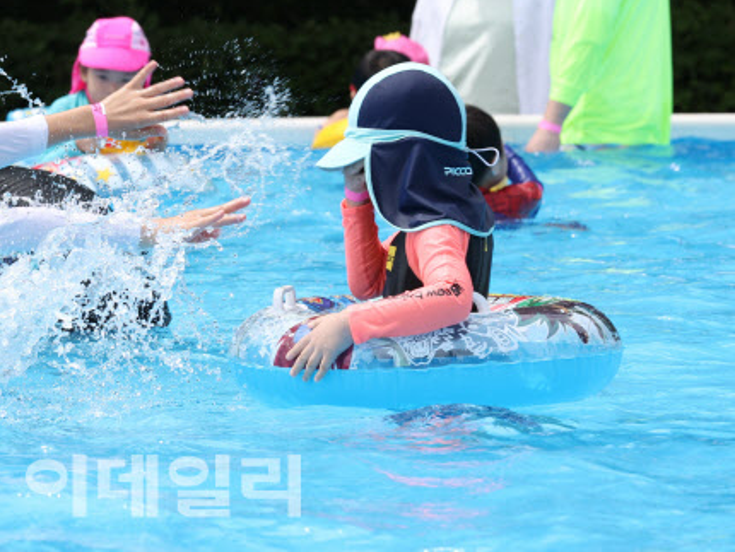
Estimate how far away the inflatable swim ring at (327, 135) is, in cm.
1678.1
